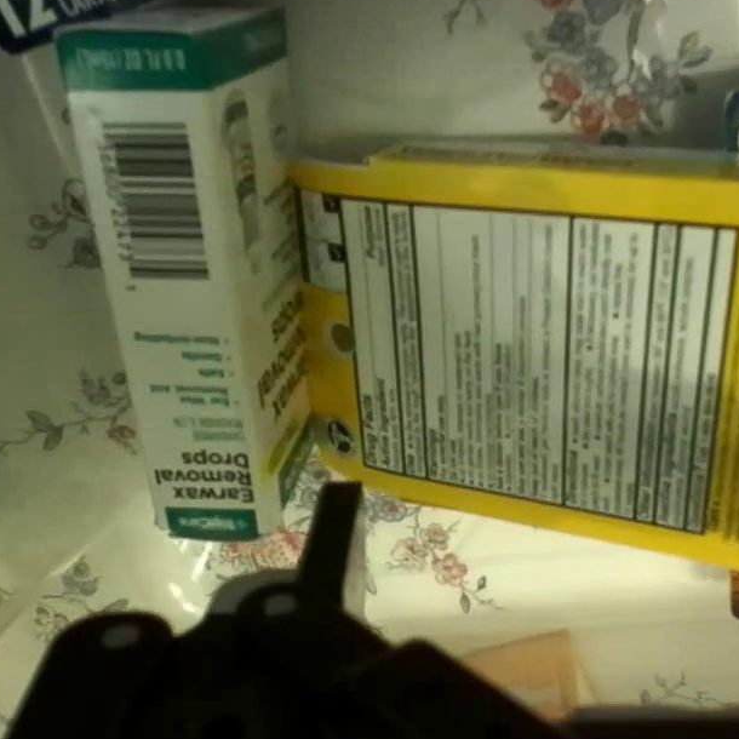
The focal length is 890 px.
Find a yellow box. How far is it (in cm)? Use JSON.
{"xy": [566, 293], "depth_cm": 16.6}
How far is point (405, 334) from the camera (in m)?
0.185
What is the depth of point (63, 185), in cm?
19.9
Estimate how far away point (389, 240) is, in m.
0.176
